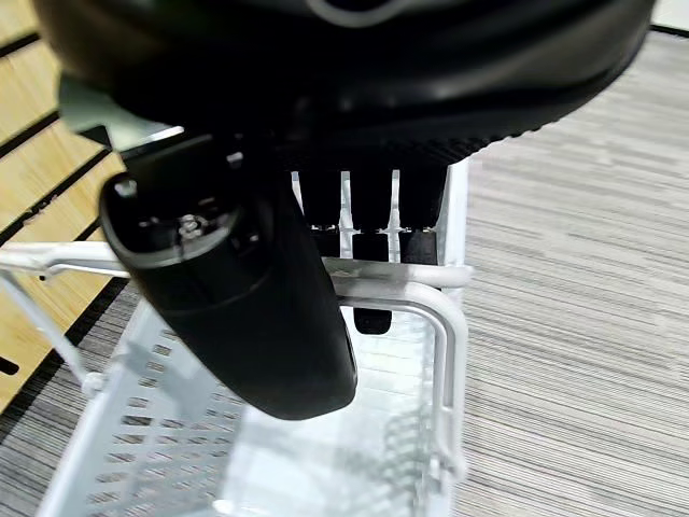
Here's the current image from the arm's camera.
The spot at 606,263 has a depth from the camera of 798 millimeters.
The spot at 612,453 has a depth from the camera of 536 millimeters.
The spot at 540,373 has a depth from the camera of 623 millimeters.
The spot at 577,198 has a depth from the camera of 949 millimeters.
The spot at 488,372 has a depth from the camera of 625 millimeters.
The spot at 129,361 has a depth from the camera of 241 millimeters.
